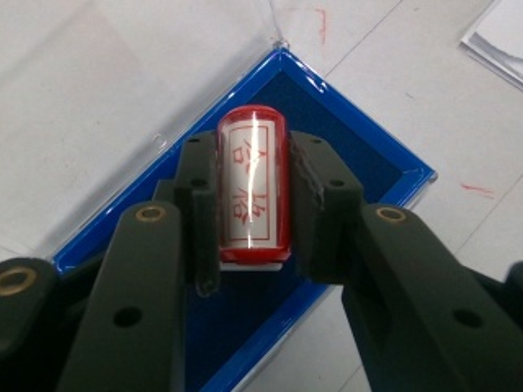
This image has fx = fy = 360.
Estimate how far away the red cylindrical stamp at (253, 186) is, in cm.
10.5
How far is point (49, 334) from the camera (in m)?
0.061
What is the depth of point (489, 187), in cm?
15.0
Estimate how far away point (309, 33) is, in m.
0.170
